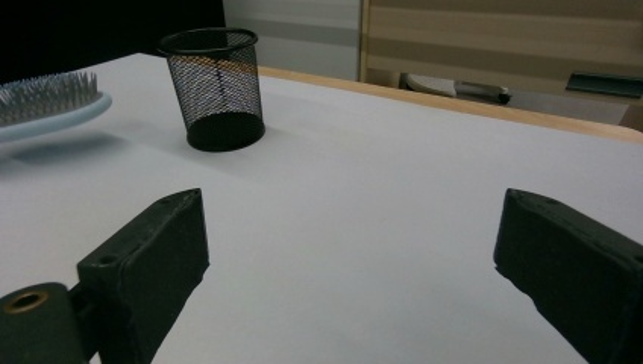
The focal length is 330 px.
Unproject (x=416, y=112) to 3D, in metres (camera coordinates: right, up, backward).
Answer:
(0.115, 0.083, -0.393)

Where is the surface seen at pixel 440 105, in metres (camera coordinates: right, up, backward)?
(0.167, 0.107, -0.456)

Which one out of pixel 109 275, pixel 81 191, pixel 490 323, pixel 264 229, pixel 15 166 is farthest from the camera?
pixel 15 166

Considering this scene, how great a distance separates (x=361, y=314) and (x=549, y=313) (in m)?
0.113

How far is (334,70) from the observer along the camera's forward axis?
154.4 cm

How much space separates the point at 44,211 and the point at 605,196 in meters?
0.440

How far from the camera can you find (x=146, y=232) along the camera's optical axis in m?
0.070

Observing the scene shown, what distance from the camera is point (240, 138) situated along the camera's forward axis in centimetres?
32.5

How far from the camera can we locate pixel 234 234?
0.758ft

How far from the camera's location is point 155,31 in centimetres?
144.9

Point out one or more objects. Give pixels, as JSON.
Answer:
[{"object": "mesh cup", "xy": [216, 85]}]

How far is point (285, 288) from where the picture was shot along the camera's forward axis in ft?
0.635

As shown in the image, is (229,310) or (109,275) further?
(229,310)

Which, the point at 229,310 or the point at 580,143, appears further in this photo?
the point at 580,143

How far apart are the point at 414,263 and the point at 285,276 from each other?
81 mm

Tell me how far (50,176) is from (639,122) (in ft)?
5.181

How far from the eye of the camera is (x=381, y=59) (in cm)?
146.6

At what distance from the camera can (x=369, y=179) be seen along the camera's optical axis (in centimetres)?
28.3
